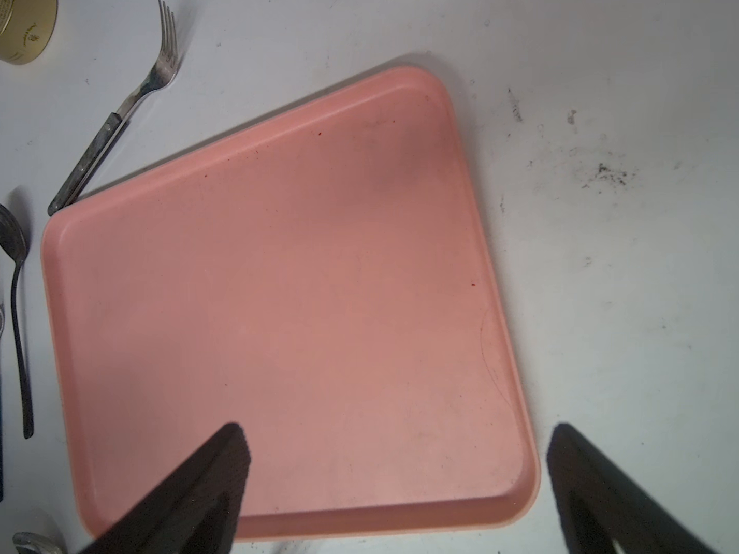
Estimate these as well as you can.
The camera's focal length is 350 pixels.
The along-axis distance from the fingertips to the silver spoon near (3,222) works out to 9.3 inches.
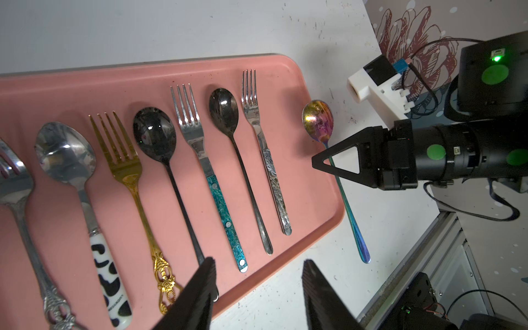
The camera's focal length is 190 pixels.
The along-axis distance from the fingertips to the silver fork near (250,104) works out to 8.4 inches.
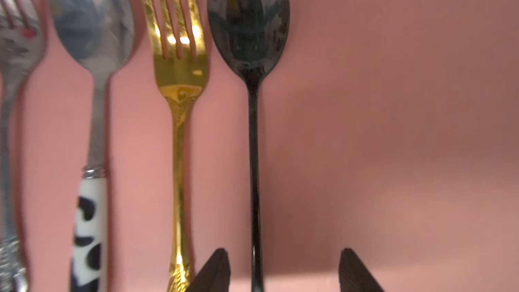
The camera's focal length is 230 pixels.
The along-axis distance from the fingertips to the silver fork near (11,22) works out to 2.3 inches.
